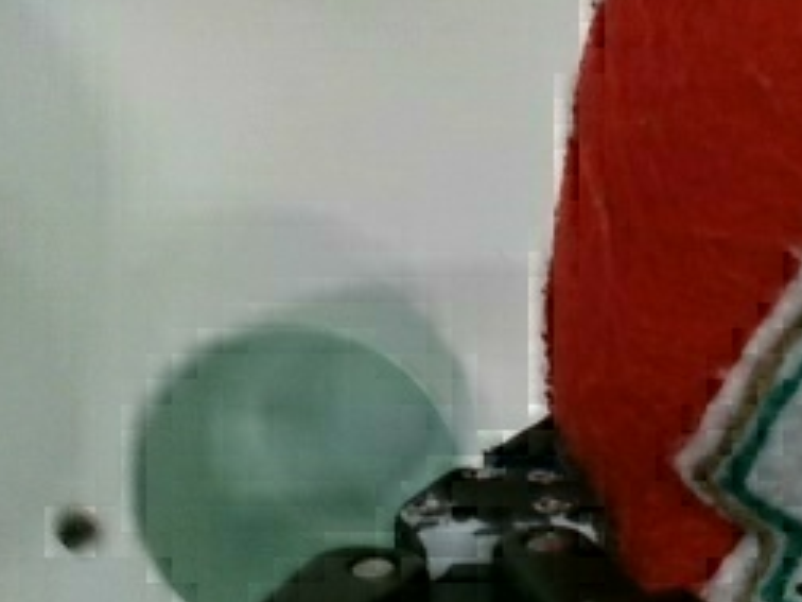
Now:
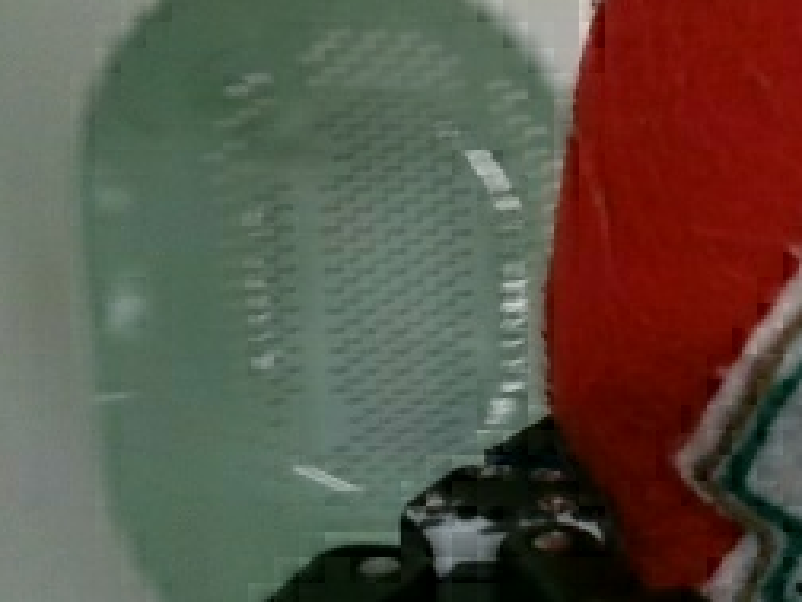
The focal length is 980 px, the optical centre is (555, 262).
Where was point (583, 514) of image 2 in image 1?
on the gripper
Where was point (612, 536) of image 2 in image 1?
on the gripper
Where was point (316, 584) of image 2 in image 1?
on the gripper
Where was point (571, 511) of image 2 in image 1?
on the gripper
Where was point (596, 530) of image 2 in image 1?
on the gripper
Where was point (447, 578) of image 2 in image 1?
on the gripper
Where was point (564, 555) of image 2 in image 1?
on the gripper
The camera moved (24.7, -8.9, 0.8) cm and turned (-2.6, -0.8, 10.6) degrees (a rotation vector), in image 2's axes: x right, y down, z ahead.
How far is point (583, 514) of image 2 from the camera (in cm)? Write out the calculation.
Same point in image 1: it moves with the camera, so can't triangulate
Estimated depth ≈ 11.7 cm
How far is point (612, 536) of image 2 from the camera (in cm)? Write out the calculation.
Same point in image 1: it moves with the camera, so can't triangulate
Estimated depth ≈ 11.5 cm
